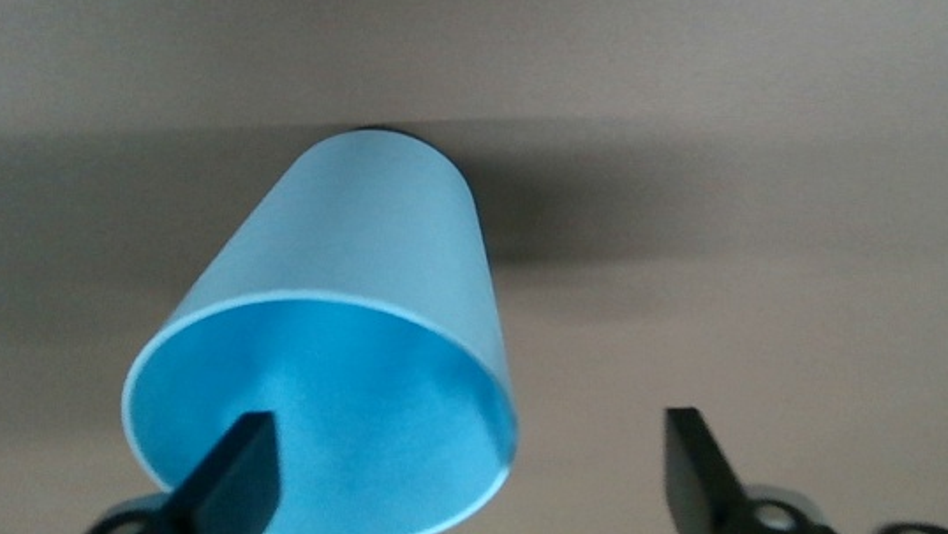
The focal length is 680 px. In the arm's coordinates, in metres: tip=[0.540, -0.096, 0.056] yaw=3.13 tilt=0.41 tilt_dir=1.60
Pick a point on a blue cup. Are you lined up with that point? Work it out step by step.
Blue cup: pixel (376, 406)
Going straight down, the gripper lands at: (474, 420)
Offset right in the picture ≈ -0.027 m
Offset up in the picture ≈ -0.009 m (measured in the arm's xy plane; from this camera angle, the point appears above the landing spot)
Picture right, in the arm's axes = (cos(yaw), sin(yaw)) = (cos(3.13), sin(3.13)) = (-1.000, 0.012)
Picture up, in the arm's axes = (-sin(yaw), cos(yaw)) = (-0.012, -1.000)
Move = offset right · picture right + offset up · picture up = -0.027 · (-1.000, 0.012) + (-0.009) · (-0.012, -1.000) = (0.027, 0.009) m
Target = tip + move = (0.540, -0.096) + (0.027, 0.009) = (0.567, -0.087) m
Length of the move = √(0.027² + 0.009²) = 0.028 m
Lined up (within 0.02 m)? 0.028 ≥ 0.02, so no
